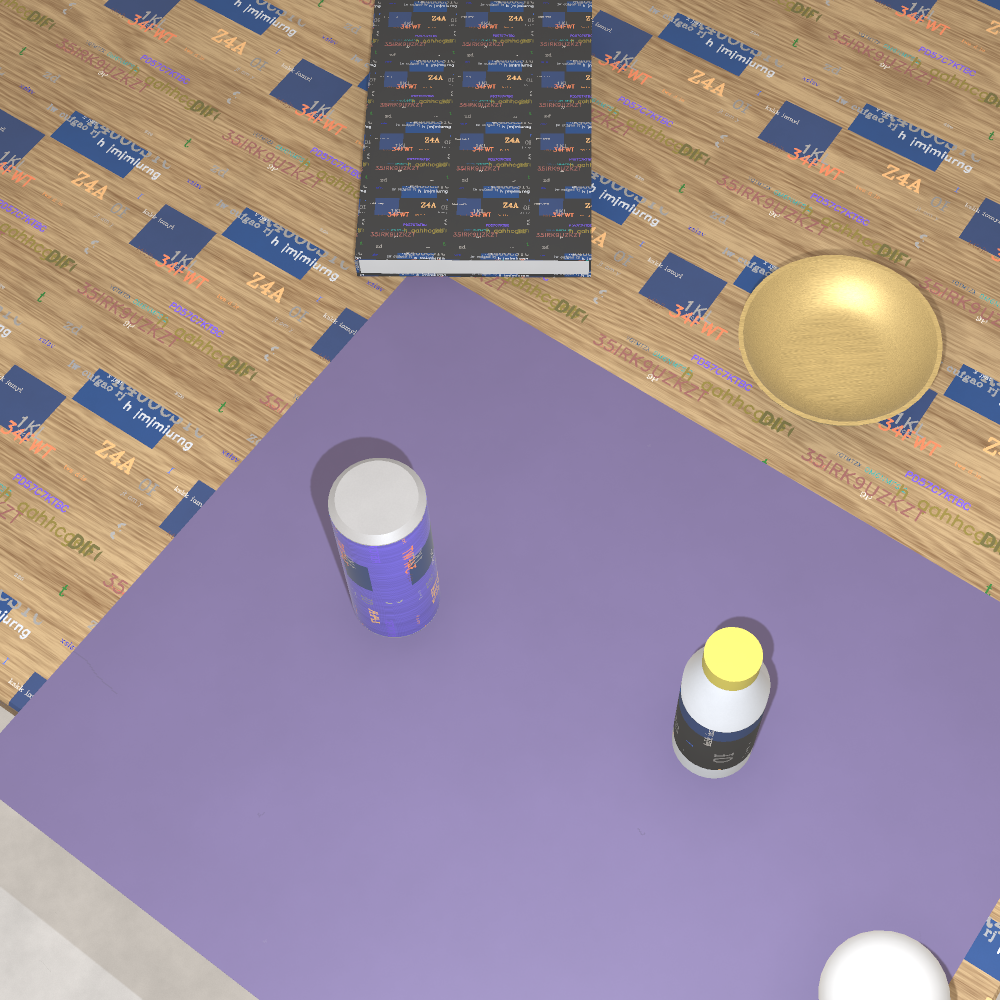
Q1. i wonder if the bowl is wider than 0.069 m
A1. Yes

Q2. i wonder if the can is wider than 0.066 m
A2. No

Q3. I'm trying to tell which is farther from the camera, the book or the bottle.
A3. The book

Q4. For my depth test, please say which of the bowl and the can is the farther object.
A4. The bowl

